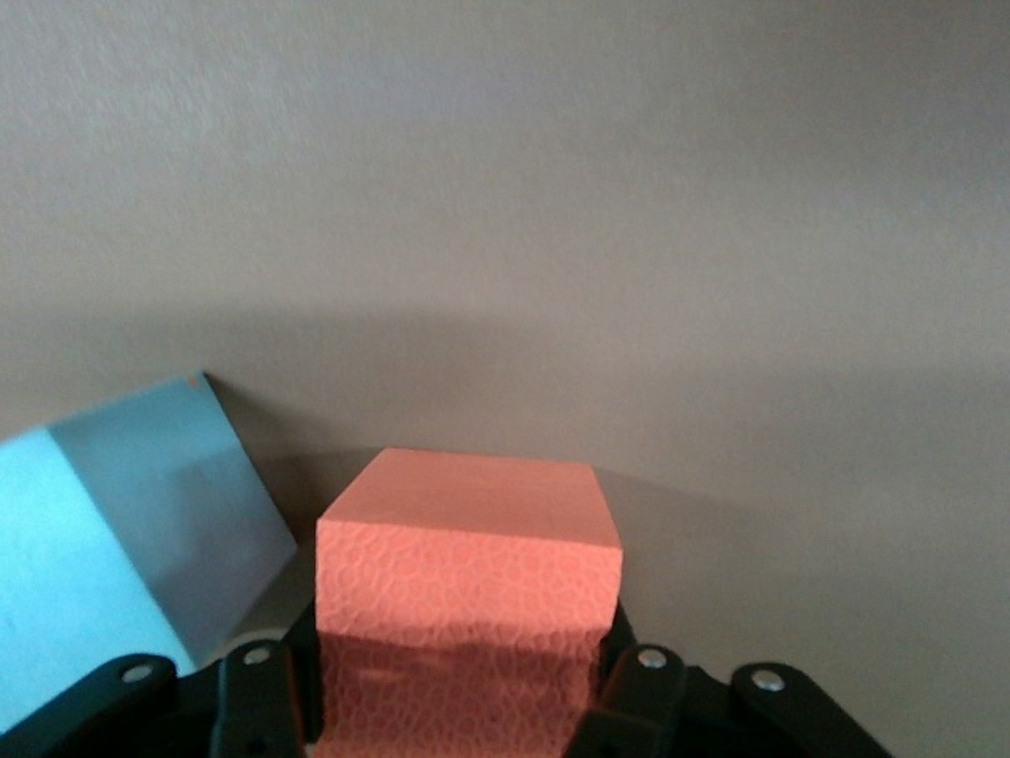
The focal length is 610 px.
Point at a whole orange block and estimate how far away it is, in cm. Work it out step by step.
Pixel: (467, 569)
Endpoints: (316, 601), (614, 608)
Span in pixels = √((614 - 316)² + (608 - 601)²) = 298 px
True span ≈ 5.9 cm
Depth = focal length × true span / span in pixels = 610 × 5.9 / 298 = 12.1 cm
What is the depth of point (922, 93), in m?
0.15
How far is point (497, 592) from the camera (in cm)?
11.9
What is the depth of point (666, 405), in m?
0.17
